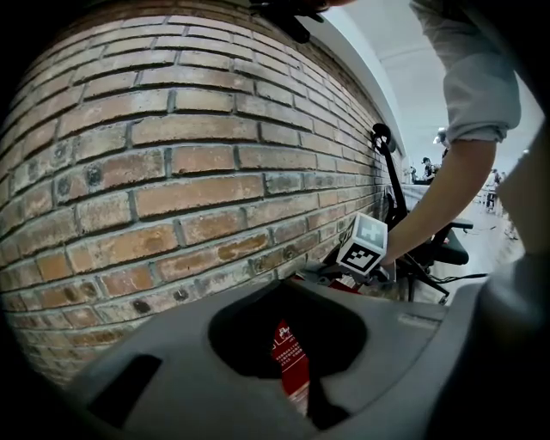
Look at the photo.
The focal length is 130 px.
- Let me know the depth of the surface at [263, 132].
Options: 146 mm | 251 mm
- 251 mm
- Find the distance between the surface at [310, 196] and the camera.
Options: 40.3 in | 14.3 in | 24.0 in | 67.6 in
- 14.3 in
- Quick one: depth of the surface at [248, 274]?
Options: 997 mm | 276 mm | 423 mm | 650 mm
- 276 mm
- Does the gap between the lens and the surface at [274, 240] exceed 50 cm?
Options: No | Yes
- No
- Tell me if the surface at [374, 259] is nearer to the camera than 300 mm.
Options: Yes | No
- Yes
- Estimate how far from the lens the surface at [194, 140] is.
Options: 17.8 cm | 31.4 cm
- 17.8 cm
